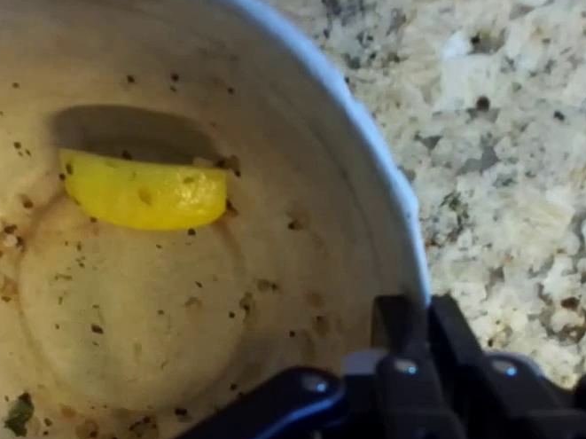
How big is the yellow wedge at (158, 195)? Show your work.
Physical span: about 5.2 cm
Endpoints: (63, 184), (227, 204)
Apparent span = sqrt((227 - 63)^2 + (204 - 184)^2) = 165 px
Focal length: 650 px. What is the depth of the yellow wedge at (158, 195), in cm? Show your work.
Depth = focal length * physical span / apparent span = 650 * 5.2 / 165 = 20.5 cm
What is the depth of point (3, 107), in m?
0.191
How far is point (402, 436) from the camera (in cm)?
9.8
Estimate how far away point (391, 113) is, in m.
0.230
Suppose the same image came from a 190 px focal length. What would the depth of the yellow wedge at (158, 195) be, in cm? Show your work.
Depth = focal length * physical span / apparent span = 190 * 5.2 / 165 = 6.0 cm
